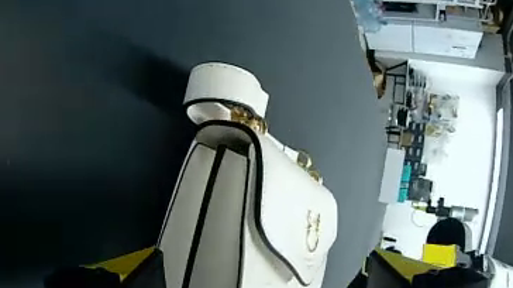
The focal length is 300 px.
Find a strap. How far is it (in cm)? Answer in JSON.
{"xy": [219, 86], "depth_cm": 13.1}
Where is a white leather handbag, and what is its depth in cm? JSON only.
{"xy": [247, 235], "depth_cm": 14.1}
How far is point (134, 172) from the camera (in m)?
0.143
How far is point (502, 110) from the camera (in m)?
4.447
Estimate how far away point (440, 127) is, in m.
4.962
